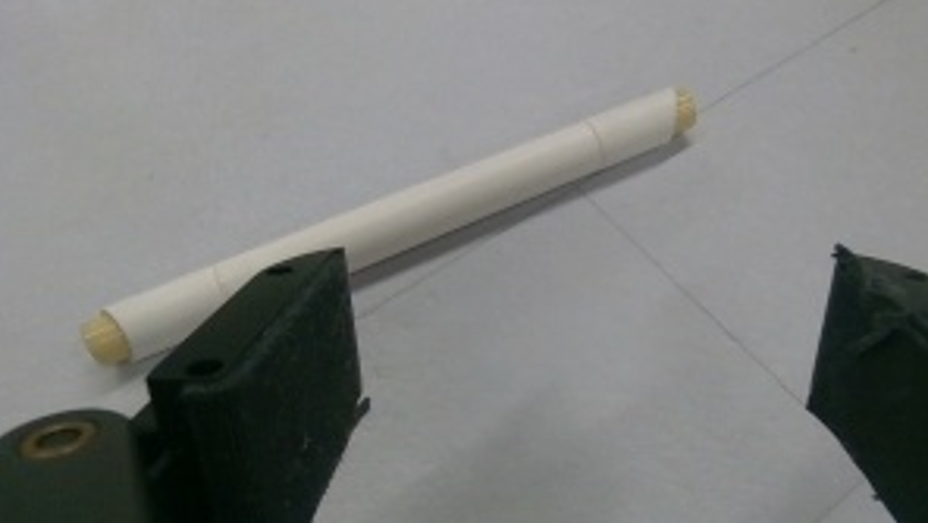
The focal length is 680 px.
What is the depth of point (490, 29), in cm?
19.5
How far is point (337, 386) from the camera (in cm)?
10.0
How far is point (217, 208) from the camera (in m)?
0.16
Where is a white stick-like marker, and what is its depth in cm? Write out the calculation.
Pixel: (148, 321)
Endpoints: (86, 347), (693, 109)
Apparent size = √((693 − 86)² + (347 − 109)²) = 652 px
True size ≈ 14.7 cm
Depth = focal length × true size / apparent size = 680 × 14.7 / 652 = 15.3 cm
